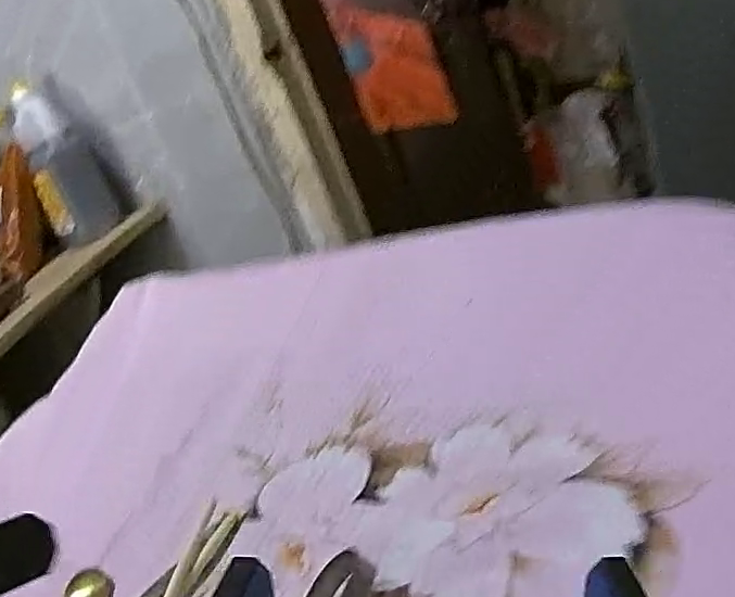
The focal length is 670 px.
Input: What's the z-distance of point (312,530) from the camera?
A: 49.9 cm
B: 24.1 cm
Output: B
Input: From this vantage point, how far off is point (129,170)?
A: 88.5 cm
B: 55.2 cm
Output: A
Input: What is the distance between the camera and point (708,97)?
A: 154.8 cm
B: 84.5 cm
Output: B
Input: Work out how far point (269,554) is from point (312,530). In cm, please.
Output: 1.9 cm
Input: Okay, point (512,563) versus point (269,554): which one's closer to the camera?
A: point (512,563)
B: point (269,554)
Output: A
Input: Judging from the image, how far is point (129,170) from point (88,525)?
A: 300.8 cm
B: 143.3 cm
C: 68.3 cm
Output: C
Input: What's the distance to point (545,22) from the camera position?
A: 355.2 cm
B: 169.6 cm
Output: B
